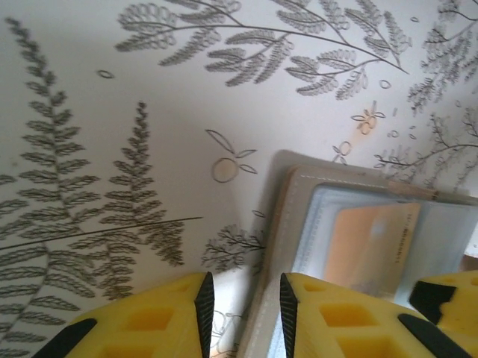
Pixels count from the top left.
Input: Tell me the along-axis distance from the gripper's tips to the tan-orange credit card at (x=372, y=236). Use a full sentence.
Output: Ignoring sideways offset, the tan-orange credit card at (x=372, y=236) is ahead of the fingertips along the gripper's pointing direction by 3.5 cm.
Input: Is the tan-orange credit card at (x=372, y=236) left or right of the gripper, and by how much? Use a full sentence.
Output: The lateral shift required before the jaws line up with the tan-orange credit card at (x=372, y=236) is 5.6 cm right.
